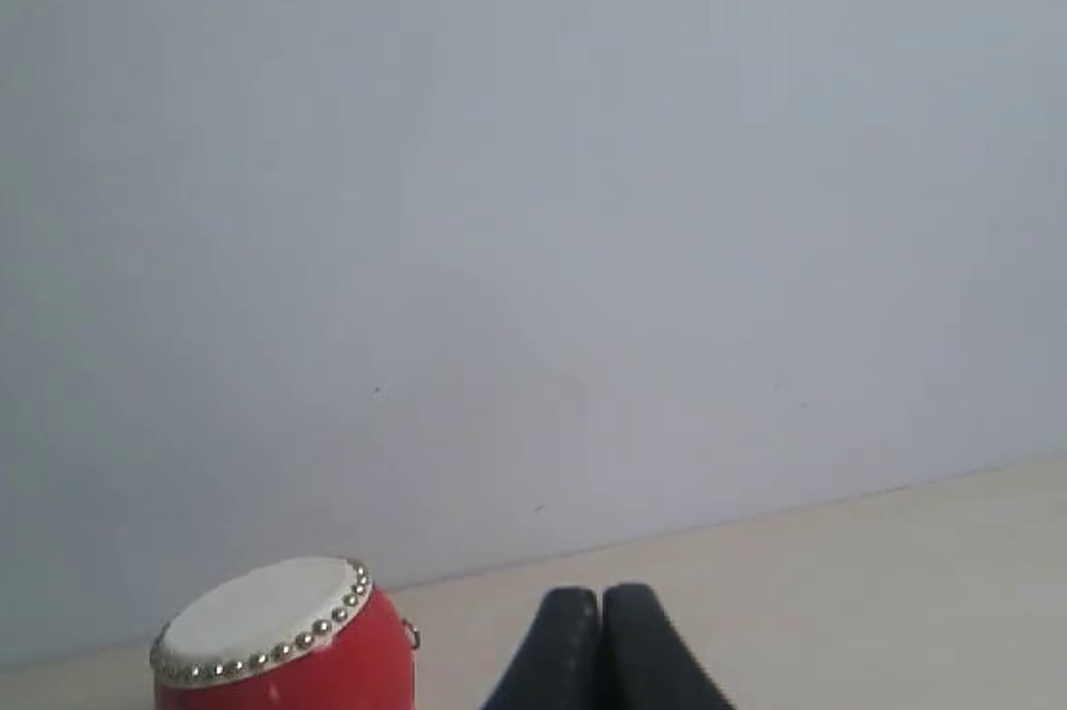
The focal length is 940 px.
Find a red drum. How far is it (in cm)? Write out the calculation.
Location: (283, 672)
Endpoints: (155, 696), (414, 685)
Size in the image = √((414 - 155)² + (696 - 685)²) = 259 px
Real size ≈ 13.3 cm
Distance = focal length · real size / size in the image = 940 · 13.3 / 259 = 48.3 cm
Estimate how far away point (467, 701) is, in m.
0.572
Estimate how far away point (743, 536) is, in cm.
68.6
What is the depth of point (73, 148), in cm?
63.1
